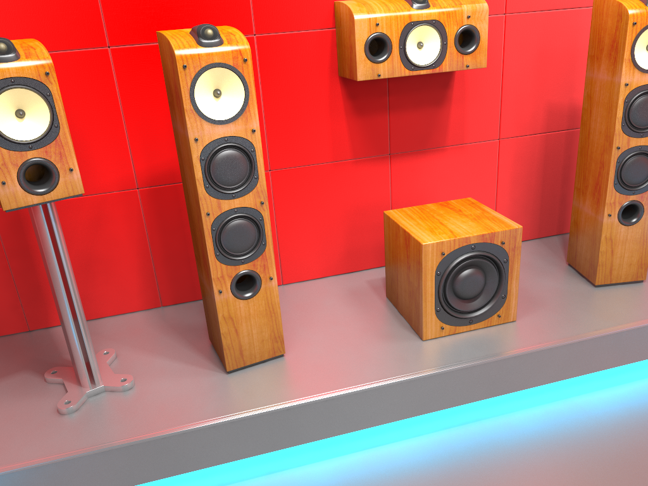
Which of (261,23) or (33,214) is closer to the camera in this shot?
(33,214)

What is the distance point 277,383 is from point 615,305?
4.12ft

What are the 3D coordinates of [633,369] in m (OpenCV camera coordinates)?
(1.15, 0.47, 2.09)

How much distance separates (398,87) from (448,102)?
232 mm

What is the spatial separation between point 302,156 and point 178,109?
2.36ft

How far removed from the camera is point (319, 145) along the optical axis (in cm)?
221

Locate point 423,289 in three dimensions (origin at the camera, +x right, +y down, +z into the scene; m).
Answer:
(0.32, 0.15, 1.84)

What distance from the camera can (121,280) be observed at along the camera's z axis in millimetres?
2193

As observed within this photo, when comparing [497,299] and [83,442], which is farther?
[497,299]

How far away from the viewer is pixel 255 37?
2.01 m

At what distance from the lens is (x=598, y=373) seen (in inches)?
82.0

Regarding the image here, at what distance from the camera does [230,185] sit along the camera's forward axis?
1608mm

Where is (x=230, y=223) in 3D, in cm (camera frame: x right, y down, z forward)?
(-28, -6, 165)

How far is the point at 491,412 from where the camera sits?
1.92m

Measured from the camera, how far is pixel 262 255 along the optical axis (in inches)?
68.0

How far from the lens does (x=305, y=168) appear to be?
2.23 meters

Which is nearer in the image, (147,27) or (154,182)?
(147,27)

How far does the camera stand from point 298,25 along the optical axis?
203cm

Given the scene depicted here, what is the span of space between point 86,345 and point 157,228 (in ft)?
1.92

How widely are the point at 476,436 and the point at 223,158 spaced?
1.19 metres

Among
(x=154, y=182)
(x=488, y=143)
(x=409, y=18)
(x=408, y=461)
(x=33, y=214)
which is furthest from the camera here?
(x=488, y=143)

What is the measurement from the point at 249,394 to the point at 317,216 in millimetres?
856

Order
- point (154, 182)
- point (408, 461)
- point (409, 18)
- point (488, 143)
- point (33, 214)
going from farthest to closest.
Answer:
point (488, 143)
point (154, 182)
point (409, 18)
point (408, 461)
point (33, 214)
